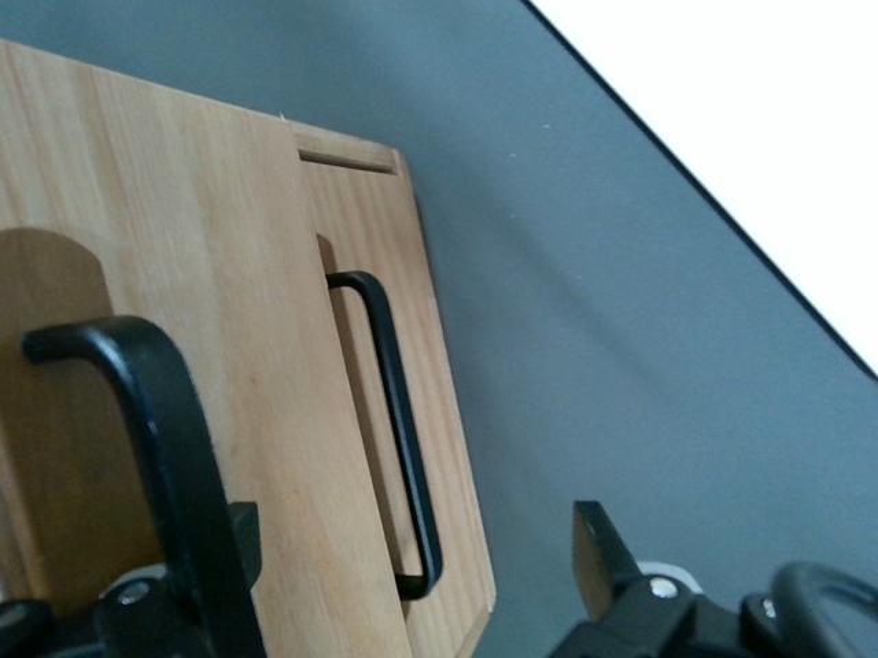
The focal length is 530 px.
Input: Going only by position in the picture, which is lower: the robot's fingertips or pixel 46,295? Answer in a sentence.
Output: In the picture, the robot's fingertips appear lower than pixel 46,295.
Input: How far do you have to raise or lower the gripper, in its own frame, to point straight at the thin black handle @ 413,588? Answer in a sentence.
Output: You'd move 3.7 in down.
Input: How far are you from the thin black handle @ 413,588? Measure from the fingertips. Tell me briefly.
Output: Something like 5.5 in.
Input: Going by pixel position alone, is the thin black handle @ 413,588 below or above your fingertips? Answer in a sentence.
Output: In the camera image, the thin black handle @ 413,588 is below the fingertips.
